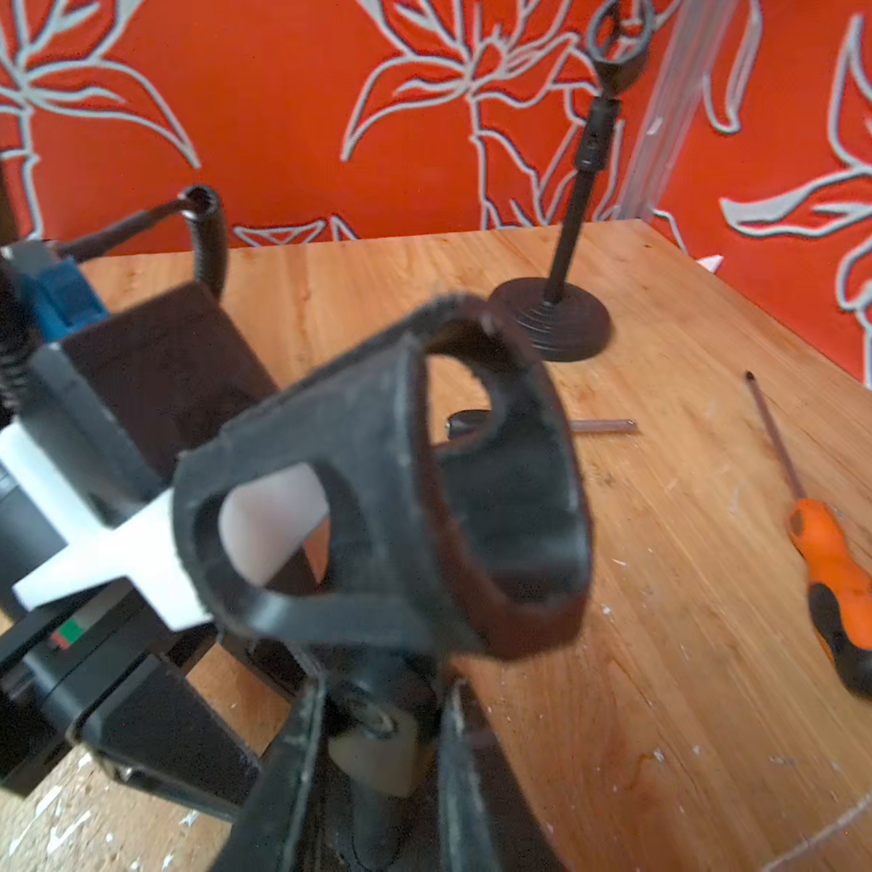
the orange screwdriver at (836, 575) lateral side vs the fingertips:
Right
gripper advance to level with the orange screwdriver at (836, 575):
138 millimetres
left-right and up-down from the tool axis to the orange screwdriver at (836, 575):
237 millimetres right, then 94 millimetres down
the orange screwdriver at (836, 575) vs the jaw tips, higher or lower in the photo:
Higher
